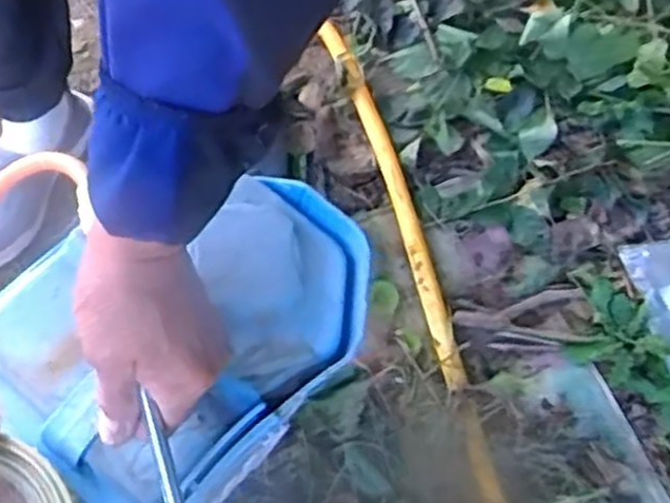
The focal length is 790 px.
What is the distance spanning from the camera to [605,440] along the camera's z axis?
0.957 metres

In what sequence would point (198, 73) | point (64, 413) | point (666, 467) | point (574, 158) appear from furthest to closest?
1. point (574, 158)
2. point (666, 467)
3. point (64, 413)
4. point (198, 73)

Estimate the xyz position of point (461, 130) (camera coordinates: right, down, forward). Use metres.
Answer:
(0.171, -0.168, 1.094)

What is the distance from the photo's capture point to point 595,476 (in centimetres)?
92.5

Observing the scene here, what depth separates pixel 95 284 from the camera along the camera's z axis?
1.267 feet

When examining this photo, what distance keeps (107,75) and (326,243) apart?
23.4 centimetres

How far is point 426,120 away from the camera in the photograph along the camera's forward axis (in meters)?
1.094

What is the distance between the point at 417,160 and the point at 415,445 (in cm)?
37.5

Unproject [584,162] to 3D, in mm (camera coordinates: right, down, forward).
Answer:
(321, -117, 1054)

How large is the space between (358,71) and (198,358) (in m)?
0.765

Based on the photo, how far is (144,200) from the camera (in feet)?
1.147

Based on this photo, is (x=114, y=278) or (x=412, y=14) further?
(x=412, y=14)

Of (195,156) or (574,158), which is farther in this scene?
(574,158)

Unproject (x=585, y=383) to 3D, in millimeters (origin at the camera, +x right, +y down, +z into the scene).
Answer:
(297, 156, 984)

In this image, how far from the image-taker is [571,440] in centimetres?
94.8

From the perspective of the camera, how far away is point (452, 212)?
41.08 inches

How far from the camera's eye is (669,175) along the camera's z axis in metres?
1.062

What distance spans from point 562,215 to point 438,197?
0.159 meters

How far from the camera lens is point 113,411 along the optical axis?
0.418 m

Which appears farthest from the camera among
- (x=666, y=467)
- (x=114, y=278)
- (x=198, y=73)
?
(x=666, y=467)

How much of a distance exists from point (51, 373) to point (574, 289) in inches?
28.83

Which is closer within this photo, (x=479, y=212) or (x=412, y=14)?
(x=479, y=212)

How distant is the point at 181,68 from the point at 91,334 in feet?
0.491
